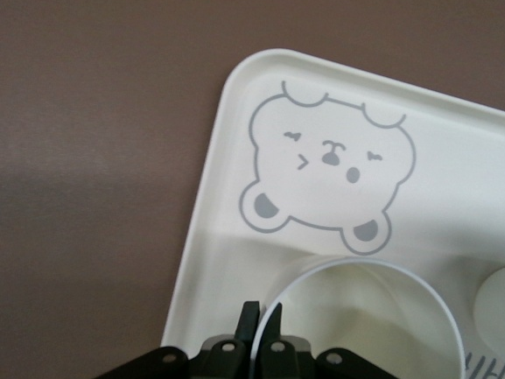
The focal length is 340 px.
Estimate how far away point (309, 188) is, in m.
0.202
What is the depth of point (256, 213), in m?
0.199
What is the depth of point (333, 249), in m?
0.204
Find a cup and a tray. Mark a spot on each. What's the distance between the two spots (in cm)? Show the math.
Cup: pixel (366, 306), depth ≈ 19.4 cm
Tray: pixel (335, 158), depth ≈ 20.3 cm
Difference across the image ≈ 8.7 cm
Depth difference = 20.3 - 19.4 = 0.9 cm
Total distance = sqrt(difference across the image^2 + depth difference^2) = sqrt(8.7^2 + 0.9^2) = 8.7 cm
